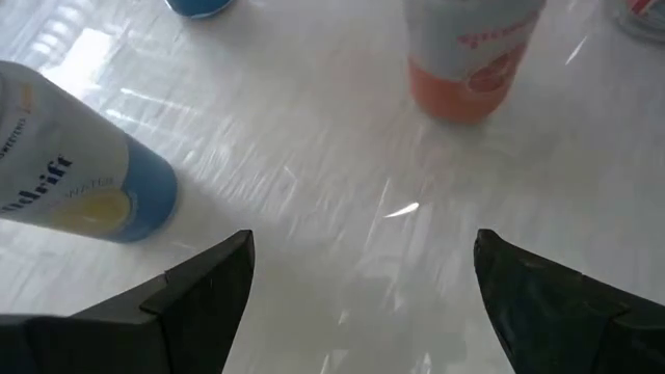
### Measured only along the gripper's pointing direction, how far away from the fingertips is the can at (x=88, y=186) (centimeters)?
About 5.4 cm.

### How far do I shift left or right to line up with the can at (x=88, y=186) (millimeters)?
Left: 128 mm.

